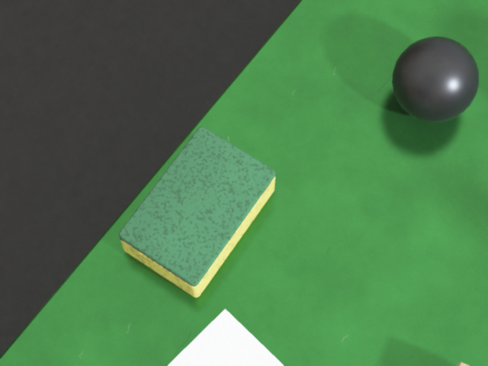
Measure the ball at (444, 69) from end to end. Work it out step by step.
True size ≈ 6.5 cm
Edges: (405, 109), (466, 48)
Size in pixels = √((466 − 405)² + (109 − 48)²) = 86 px
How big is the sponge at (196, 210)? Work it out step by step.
True size ≈ 11.1 cm
Edges: (154, 270), (240, 149)
Size in pixels = √((240 − 154)² + (270 − 149)²) = 148 px
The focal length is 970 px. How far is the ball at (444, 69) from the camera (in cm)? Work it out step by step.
Distance = focal length × true size ÷ size in pixels = 970 × 6.5 ÷ 86 = 73.3 cm
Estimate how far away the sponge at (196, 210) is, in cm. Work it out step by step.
Distance = focal length × true size ÷ size in pixels = 970 × 11.1 ÷ 148 = 72.8 cm
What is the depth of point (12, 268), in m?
1.475
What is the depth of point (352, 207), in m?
0.756
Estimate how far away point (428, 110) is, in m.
0.741
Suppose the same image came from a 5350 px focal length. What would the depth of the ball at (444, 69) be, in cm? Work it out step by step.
Distance = focal length × true size ÷ size in pixels = 5350 × 6.5 ÷ 86 = 404.4 cm
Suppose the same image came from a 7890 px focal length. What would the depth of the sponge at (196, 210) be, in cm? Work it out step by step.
Distance = focal length × true size ÷ size in pixels = 7890 × 11.1 ÷ 148 = 591.8 cm
